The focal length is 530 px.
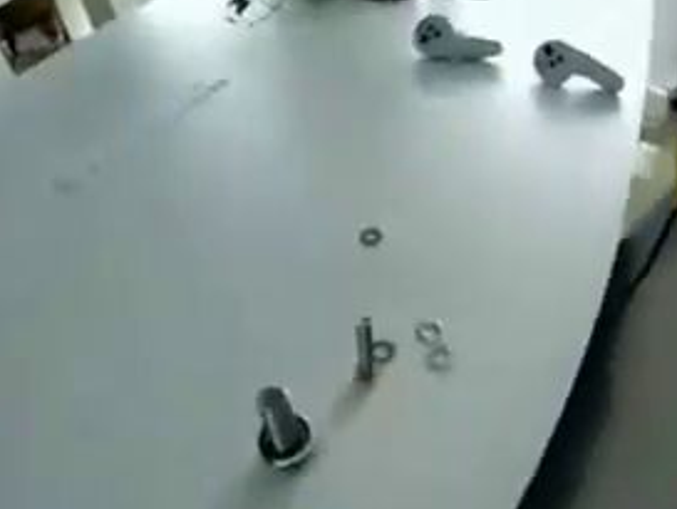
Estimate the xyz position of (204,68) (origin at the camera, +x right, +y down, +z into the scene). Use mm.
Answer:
(-210, -311, 811)

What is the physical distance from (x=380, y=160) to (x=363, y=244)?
13.2cm

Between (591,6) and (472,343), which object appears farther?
(591,6)

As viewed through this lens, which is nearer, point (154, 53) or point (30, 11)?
point (154, 53)

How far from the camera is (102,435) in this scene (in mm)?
344

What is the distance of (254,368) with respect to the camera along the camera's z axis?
1.252ft

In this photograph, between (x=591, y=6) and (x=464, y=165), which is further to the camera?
(x=591, y=6)

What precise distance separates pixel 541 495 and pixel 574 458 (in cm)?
3.3

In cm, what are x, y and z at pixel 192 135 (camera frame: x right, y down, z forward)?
(-18.4, -15.5, 64.6)

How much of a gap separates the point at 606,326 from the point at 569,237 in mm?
94

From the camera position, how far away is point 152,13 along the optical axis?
114.3 cm

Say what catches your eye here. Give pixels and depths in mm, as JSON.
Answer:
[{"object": "white table", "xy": [145, 254], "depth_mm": 486}]

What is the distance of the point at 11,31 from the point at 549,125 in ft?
12.234

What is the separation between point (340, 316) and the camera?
41.1cm

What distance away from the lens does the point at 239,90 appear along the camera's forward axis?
0.732 m

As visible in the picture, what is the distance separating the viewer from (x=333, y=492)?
0.308 meters

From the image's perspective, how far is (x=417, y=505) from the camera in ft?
0.976

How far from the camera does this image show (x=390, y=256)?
0.453 m
